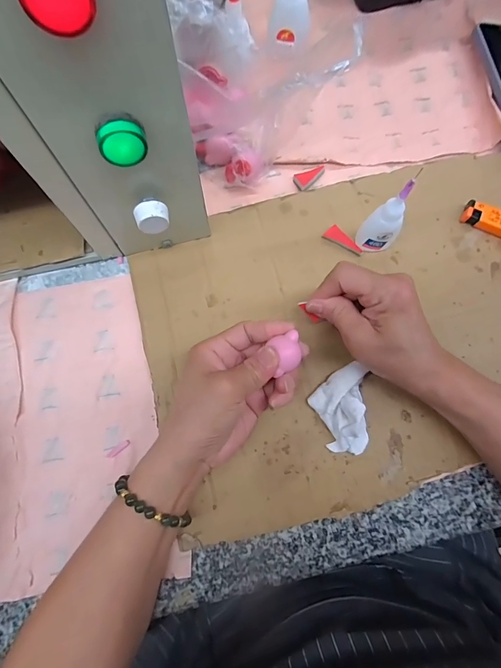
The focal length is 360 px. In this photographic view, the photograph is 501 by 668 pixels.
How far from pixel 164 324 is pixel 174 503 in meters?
0.149

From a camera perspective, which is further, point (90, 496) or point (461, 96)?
point (461, 96)

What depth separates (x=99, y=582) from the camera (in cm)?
23.0

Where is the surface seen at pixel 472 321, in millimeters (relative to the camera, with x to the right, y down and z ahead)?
(205, -12, 333)

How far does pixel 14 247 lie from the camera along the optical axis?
33.7 centimetres

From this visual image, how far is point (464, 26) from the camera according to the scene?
42.3 centimetres

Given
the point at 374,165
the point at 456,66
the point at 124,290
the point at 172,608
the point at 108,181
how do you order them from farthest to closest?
the point at 456,66 > the point at 374,165 > the point at 124,290 > the point at 172,608 > the point at 108,181

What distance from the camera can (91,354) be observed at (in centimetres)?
32.6

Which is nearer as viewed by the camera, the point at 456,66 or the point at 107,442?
the point at 107,442

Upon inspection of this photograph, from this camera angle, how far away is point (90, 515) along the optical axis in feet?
0.957

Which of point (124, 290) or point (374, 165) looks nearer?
point (124, 290)

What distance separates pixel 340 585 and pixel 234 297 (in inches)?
11.61

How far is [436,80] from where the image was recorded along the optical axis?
0.411 m

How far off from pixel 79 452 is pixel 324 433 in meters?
0.208

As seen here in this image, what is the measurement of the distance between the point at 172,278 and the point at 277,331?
12.2cm

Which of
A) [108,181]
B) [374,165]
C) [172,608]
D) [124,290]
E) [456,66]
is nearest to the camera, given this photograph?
[108,181]

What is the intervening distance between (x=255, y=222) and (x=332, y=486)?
25.2cm

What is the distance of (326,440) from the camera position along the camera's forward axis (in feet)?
1.004

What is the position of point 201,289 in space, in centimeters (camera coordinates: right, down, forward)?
(-4.6, -4.2, 33.8)

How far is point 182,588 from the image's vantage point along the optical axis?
0.280 metres

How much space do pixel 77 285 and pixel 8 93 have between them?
0.614 feet

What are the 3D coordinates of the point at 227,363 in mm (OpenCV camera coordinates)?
(-18, 23, 281)

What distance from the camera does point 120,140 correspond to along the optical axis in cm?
20.6
